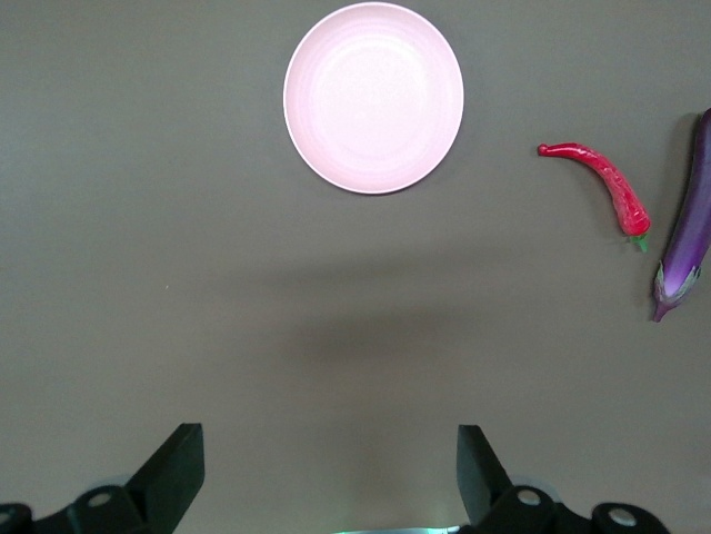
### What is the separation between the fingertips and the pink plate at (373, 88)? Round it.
Something like 41 cm.

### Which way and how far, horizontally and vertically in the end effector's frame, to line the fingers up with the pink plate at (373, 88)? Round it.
The gripper should go 3 cm right and 24 cm up.

